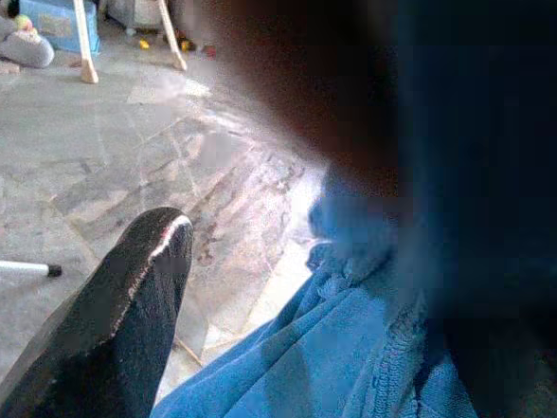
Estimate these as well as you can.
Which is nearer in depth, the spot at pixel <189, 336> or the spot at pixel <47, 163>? spot at pixel <189, 336>
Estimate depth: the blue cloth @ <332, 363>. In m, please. 0.088
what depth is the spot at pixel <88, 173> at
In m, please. 1.159
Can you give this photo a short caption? Blue cloth above a tiled floor
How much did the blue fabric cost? Can't tell from the photo
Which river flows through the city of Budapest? The Danube flows through Budapest.
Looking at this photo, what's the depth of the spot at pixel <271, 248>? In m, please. 1.174
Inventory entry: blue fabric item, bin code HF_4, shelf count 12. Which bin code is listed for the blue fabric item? The bin code listed is HF_4.
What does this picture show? A blurry close-up shows blue fabric and a worn dark gripper tip over a grey marbled floor, with some colourful items in the background.
